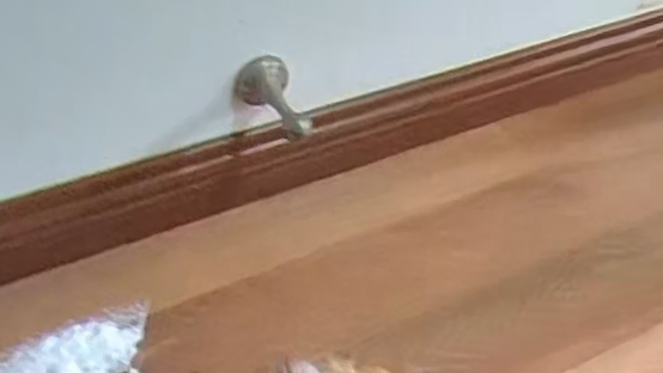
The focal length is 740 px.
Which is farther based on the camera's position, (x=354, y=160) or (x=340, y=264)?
(x=354, y=160)

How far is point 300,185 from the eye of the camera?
0.72m

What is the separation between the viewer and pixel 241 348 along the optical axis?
60.3 centimetres

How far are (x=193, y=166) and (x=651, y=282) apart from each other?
435 mm

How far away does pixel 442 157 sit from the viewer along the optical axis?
76.6 centimetres

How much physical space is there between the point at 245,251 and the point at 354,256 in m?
0.10

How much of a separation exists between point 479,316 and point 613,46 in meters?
0.38

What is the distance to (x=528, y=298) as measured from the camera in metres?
0.67

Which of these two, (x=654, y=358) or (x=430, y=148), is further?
(x=430, y=148)

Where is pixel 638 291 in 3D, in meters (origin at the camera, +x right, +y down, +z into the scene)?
(0.281, 0.096, 0.689)

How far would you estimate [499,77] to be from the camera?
779mm

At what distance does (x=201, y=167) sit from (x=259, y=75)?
0.11m

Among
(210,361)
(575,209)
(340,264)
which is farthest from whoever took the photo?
(575,209)

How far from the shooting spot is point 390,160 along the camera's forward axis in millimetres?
756

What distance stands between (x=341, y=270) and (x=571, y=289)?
0.695 feet

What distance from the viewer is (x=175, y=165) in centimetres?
63.3

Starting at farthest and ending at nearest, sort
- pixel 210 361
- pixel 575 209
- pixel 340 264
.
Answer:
1. pixel 575 209
2. pixel 340 264
3. pixel 210 361

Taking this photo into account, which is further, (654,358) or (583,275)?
(583,275)

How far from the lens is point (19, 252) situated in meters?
0.62

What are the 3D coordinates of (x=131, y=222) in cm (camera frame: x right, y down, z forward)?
(-17.7, 3.2, 65.5)

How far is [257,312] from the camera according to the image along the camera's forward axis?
0.62 meters

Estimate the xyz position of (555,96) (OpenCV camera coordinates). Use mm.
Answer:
(253, -102, 847)

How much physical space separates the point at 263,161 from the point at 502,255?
0.784 feet
